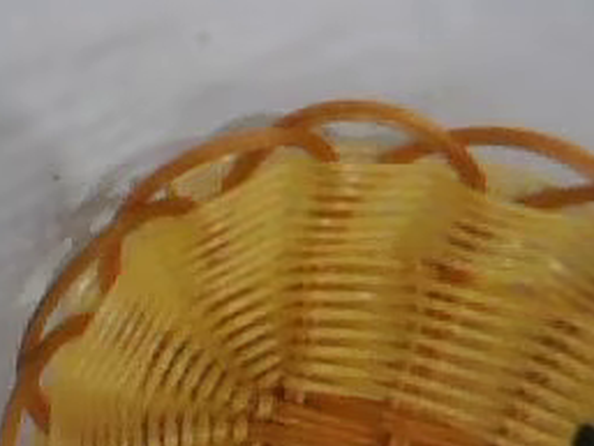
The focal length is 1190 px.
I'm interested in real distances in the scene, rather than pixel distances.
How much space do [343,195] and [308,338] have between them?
0.03 meters

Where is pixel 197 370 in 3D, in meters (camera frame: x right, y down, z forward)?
(-0.019, 0.028, 0.227)

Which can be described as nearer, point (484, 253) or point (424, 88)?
point (484, 253)

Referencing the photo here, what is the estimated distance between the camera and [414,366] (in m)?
0.23

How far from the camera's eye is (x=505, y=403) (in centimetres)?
23.4

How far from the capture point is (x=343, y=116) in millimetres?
252

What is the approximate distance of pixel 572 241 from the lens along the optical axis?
9.13 inches

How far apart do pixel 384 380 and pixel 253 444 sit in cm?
2.9

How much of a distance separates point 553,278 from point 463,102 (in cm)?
4.8

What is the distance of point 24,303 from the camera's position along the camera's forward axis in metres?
0.24

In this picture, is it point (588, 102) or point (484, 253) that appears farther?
point (588, 102)

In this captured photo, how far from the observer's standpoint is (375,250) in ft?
0.75

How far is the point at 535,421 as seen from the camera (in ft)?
0.77

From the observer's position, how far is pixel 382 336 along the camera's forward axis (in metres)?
0.23

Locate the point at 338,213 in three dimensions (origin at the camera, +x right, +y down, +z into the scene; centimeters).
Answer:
(0.8, -0.2, 22.7)

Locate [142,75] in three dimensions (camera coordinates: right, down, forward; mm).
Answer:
(-32, -31, 248)

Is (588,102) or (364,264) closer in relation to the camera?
(364,264)

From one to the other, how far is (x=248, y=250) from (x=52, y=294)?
0.142ft

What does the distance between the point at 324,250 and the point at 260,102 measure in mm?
41

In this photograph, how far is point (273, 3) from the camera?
0.25 m
